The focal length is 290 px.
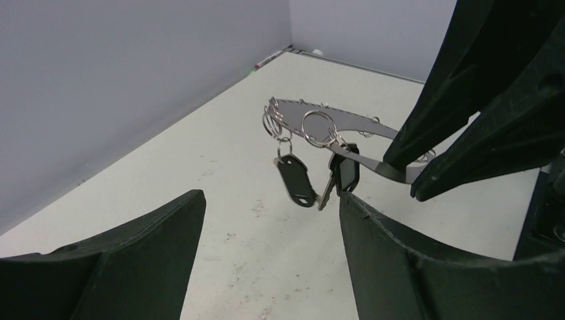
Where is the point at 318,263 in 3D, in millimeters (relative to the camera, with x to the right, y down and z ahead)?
(54, 144, 418)

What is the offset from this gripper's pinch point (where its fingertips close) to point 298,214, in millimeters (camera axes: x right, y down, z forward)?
(34, 67, 332)

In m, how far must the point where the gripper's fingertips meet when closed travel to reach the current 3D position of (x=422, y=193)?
0.09

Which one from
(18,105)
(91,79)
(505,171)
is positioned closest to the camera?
(505,171)

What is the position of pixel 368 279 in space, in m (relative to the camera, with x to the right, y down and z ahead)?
(0.030, 0.040, 0.099)

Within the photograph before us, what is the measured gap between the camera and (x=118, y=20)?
22.19 inches

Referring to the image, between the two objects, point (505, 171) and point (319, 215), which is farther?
point (319, 215)

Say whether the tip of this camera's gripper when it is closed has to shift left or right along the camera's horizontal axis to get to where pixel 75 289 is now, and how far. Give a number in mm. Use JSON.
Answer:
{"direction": "left", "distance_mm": 37}

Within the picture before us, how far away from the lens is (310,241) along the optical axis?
444 millimetres

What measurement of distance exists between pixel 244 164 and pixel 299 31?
0.59 m

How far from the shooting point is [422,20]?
2.285 feet

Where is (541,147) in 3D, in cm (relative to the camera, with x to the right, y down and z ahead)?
(14.1, -0.9, 15.4)

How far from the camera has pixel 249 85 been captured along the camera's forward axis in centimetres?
81.2

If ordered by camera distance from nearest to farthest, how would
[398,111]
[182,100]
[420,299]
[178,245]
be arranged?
1. [420,299]
2. [178,245]
3. [398,111]
4. [182,100]

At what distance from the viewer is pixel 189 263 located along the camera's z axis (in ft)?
0.42

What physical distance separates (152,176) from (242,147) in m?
0.19

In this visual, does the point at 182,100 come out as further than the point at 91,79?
Yes

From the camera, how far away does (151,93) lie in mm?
687

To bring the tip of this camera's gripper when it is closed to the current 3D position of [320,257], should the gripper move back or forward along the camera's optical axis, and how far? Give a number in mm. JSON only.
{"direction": "forward", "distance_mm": 275}

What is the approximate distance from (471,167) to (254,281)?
1.095 ft

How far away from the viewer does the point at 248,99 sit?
758mm

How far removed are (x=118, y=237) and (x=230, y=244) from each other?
38.8 cm

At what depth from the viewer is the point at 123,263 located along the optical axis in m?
0.07

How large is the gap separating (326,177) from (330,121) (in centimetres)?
36.3

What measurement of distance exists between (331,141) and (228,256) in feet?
1.08

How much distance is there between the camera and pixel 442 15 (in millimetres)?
665

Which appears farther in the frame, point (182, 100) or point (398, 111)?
point (182, 100)
